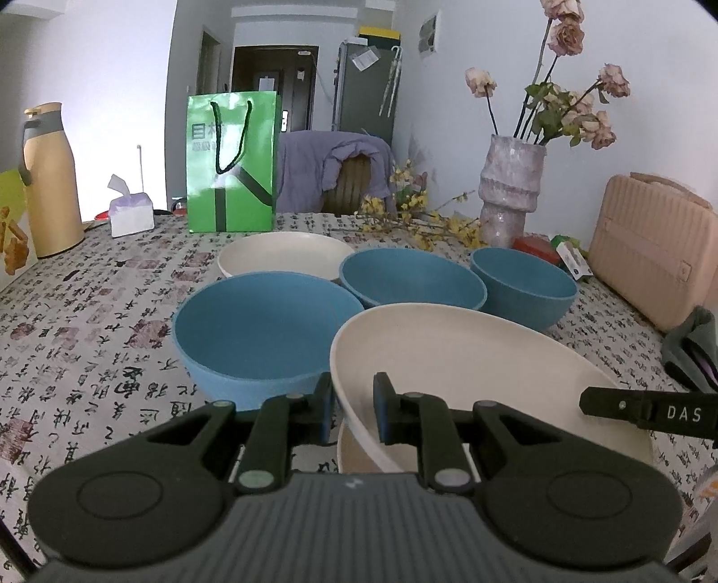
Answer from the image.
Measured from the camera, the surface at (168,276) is 453 millimeters away.
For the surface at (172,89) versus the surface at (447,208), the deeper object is the surface at (172,89).
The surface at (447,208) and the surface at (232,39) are 4357 millimeters apart.
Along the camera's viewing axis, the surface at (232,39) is 3559 millimeters out.
